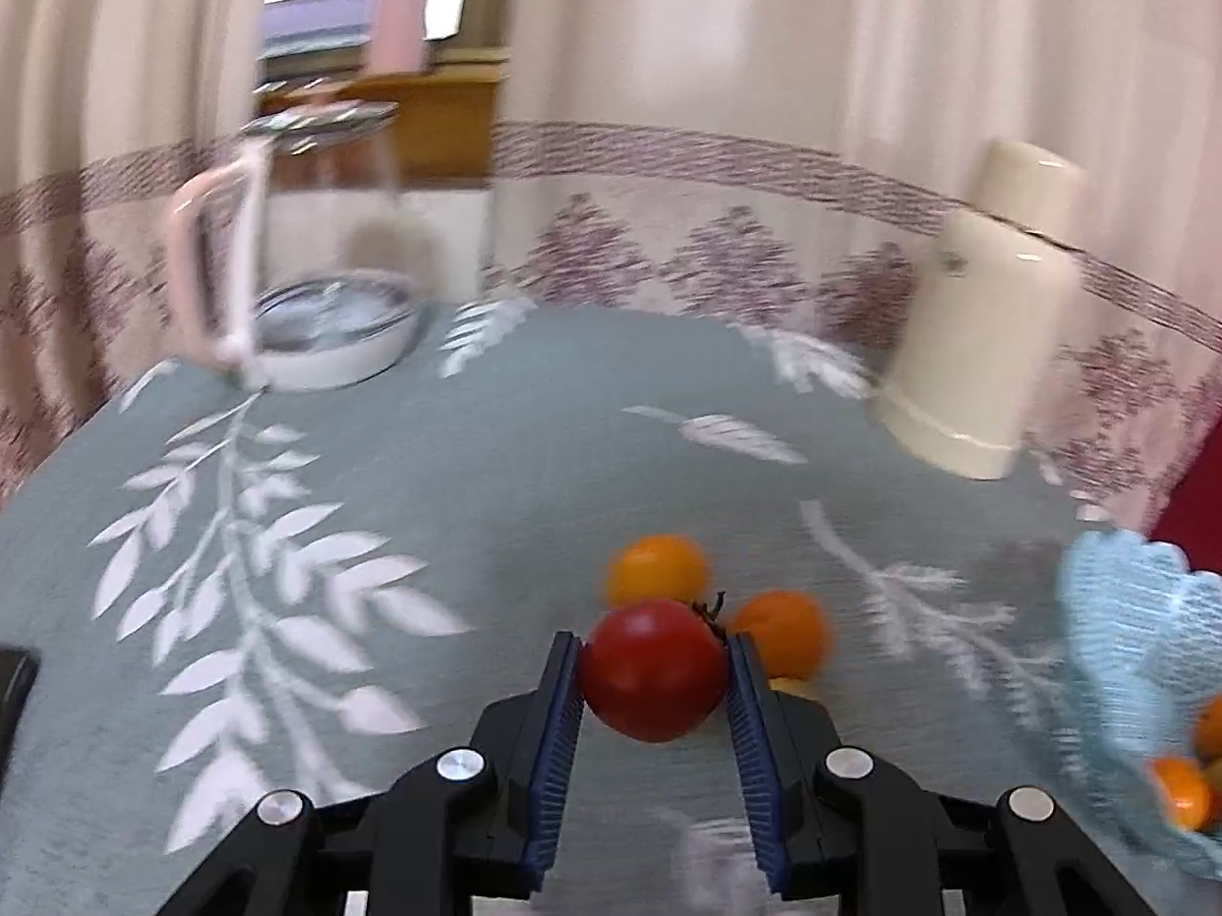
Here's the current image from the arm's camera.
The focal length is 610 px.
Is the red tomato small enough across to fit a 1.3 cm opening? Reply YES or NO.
NO
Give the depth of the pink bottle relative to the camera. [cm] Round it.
44 cm
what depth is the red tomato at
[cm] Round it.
11 cm
